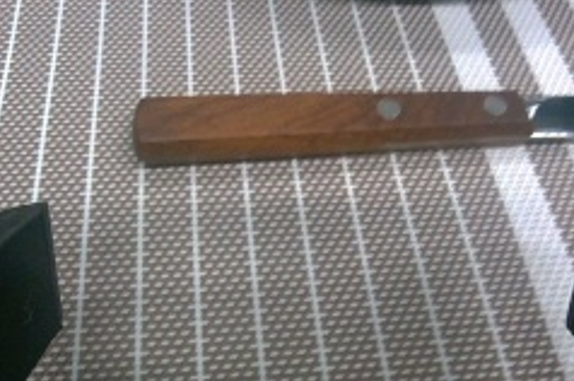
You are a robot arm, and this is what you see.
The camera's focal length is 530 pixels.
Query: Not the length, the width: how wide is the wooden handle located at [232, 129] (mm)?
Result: Roughly 14 mm.
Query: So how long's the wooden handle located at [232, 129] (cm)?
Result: Maybe 10.0 cm.
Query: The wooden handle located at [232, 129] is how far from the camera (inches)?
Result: About 4.9 in.
